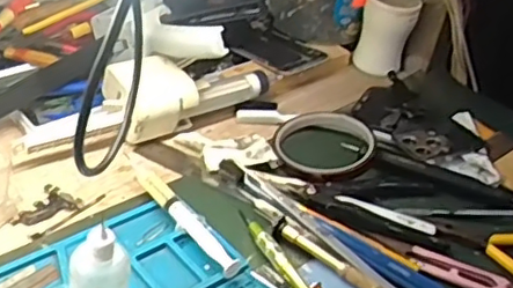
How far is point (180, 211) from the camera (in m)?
0.503
